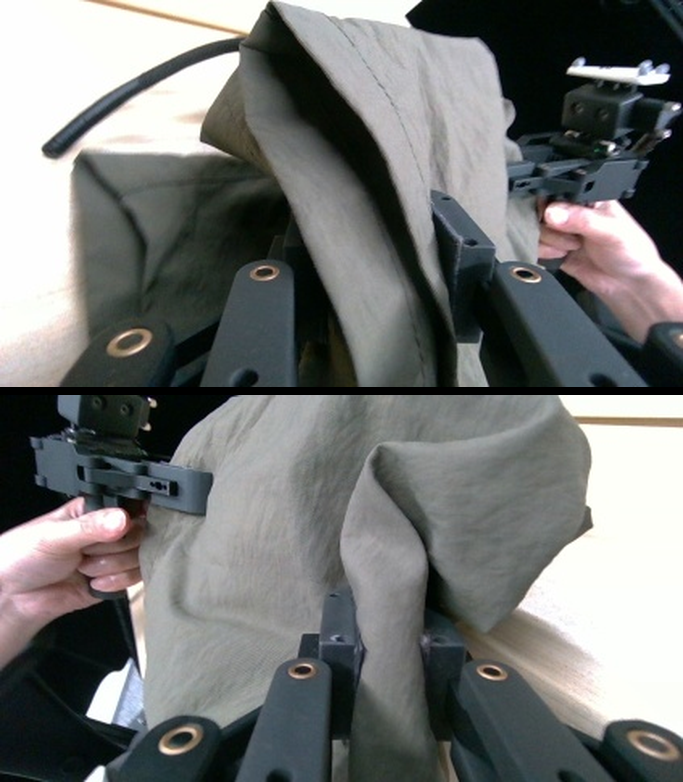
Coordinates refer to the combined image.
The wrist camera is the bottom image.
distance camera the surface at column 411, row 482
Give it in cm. Estimated at 8.4 cm.
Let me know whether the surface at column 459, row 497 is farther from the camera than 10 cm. no
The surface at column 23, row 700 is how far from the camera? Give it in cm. I'd say 37.4 cm.
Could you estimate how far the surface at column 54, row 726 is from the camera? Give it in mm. Somewhere near 394 mm.
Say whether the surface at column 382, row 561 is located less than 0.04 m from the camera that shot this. no
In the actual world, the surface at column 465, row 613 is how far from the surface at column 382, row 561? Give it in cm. I get 2.8 cm.
